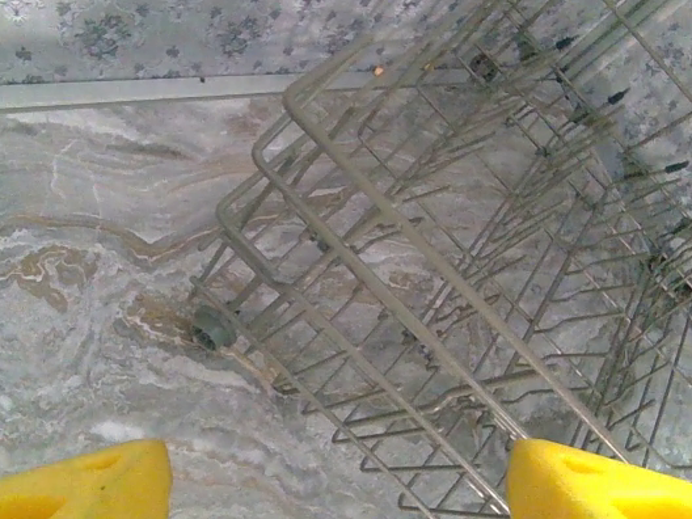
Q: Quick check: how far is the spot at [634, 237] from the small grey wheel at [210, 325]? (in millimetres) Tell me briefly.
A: Somewhere around 581mm.
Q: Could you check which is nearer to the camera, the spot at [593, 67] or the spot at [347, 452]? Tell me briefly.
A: The closer one is the spot at [347, 452].
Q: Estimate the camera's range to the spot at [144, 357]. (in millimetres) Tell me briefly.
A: I'd say 361mm.
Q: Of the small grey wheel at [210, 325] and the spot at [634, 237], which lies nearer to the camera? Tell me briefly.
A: Closer: the small grey wheel at [210, 325]
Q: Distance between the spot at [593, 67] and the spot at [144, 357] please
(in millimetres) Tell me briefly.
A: My estimate is 744mm.
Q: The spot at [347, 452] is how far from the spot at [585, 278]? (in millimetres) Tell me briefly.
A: About 372mm.
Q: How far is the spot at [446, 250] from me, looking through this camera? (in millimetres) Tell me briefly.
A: Approximately 527mm.
